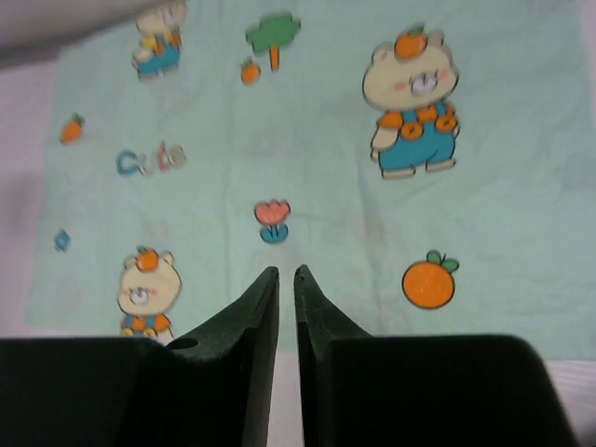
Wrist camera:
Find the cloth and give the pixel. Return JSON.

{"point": [326, 140]}

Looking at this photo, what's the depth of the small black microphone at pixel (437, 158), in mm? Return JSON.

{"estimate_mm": null}

